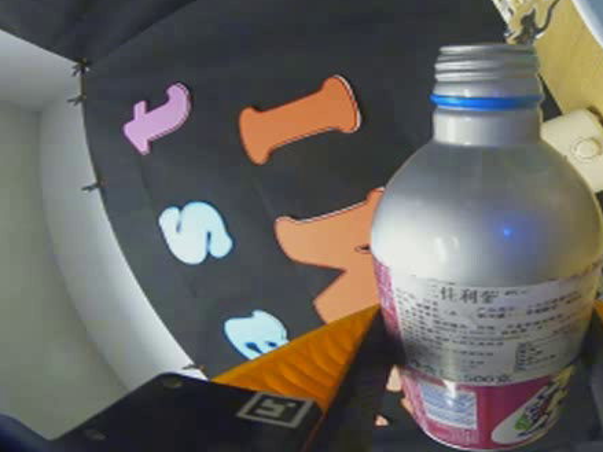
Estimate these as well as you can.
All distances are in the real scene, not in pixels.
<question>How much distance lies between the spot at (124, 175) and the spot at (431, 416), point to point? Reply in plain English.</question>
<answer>Going straight from the spot at (124, 175) to the spot at (431, 416) covers 1283 mm.</answer>
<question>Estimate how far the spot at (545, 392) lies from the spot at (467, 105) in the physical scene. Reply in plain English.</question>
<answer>The direct distance between the spot at (467, 105) and the spot at (545, 392) works out to 98 mm.</answer>
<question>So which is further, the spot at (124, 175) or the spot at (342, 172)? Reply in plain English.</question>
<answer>Of the two, the spot at (124, 175) and the spot at (342, 172), the farther is the spot at (124, 175).</answer>
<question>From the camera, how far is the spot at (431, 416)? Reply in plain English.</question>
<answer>The spot at (431, 416) sits 133 mm from the camera.</answer>
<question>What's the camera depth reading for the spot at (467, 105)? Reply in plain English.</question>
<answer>Measured from the camera, the spot at (467, 105) is 93 mm away.</answer>
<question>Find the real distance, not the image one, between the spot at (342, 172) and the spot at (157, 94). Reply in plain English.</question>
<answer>Going straight from the spot at (342, 172) to the spot at (157, 94) covers 602 mm.</answer>
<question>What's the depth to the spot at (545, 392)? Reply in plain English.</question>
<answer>Seen from the camera, the spot at (545, 392) lies at a depth of 111 mm.</answer>
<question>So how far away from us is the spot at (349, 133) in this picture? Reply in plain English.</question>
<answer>The distance from the camera to the spot at (349, 133) is 942 mm.</answer>
